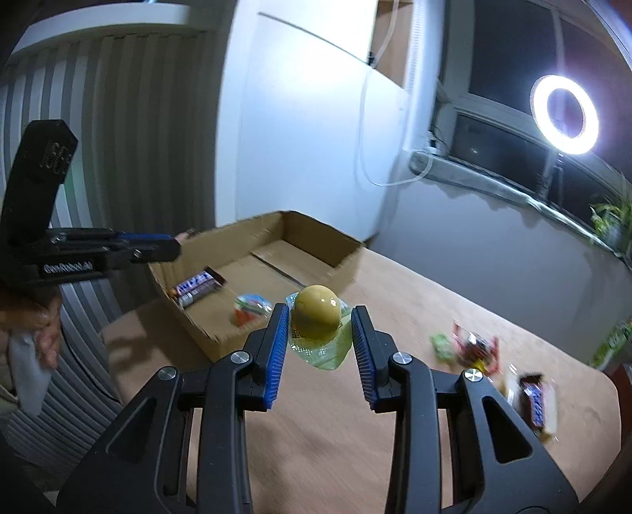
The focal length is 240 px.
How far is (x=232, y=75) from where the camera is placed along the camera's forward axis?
0.768 feet

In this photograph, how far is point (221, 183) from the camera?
0.995 ft

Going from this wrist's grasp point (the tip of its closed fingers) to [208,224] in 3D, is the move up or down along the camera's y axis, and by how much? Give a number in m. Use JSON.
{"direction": "up", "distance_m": 0.074}

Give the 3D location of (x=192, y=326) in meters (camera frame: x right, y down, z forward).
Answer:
(-0.110, 0.068, 0.187)

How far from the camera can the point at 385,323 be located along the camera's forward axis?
302 mm

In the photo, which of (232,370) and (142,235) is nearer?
(232,370)

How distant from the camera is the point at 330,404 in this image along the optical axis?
194 millimetres

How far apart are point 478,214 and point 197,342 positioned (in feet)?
2.60

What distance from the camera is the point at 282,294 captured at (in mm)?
322

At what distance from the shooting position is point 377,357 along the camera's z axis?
7.9cm

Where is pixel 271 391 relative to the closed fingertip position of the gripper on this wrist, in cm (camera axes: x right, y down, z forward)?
(-1.6, 1.1, -5.8)

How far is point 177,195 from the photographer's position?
37.8 centimetres

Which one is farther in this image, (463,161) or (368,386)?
(463,161)

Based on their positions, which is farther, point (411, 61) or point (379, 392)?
point (411, 61)

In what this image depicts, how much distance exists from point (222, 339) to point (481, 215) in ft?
2.55

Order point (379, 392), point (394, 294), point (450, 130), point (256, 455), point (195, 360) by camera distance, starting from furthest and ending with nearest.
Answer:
point (450, 130) → point (394, 294) → point (195, 360) → point (256, 455) → point (379, 392)

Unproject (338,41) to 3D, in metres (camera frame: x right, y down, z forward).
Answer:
(0.040, -0.398, 0.337)

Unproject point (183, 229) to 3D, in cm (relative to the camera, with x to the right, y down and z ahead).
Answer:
(-25.6, -3.9, 41.6)

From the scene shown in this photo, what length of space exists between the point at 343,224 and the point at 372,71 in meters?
0.41

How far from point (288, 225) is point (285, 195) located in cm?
5.6

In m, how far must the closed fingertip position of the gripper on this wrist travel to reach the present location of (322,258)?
0.28

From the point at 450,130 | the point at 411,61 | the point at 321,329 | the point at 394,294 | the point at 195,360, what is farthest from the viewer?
the point at 450,130

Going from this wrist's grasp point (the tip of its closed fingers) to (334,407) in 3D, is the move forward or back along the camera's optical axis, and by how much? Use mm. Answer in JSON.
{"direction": "forward", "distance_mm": 62}

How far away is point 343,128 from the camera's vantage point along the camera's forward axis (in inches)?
18.63

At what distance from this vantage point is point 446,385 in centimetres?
6.4

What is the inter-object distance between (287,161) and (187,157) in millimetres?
172

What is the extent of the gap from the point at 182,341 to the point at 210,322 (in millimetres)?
42
